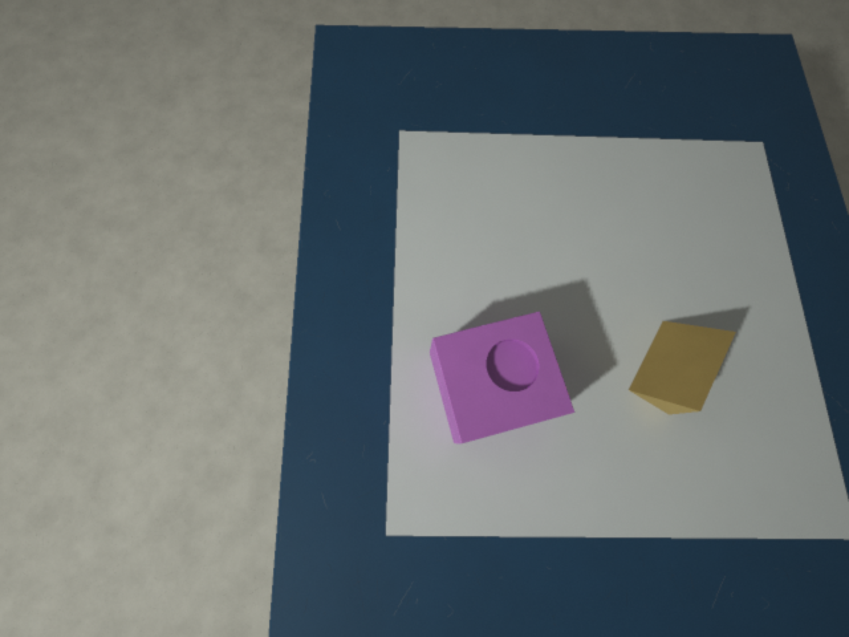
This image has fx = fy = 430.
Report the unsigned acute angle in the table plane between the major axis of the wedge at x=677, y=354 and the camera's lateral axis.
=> 57°
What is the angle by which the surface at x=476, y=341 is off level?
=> 0°
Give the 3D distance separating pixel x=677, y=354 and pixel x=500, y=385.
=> 16.1 centimeters
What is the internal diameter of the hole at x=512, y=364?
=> 3.9 centimeters
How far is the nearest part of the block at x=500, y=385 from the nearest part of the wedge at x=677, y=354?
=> 7.2 centimeters
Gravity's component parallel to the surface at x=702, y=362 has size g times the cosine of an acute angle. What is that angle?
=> 42°
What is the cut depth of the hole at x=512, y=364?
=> 0.7 centimeters
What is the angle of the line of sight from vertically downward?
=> 16°
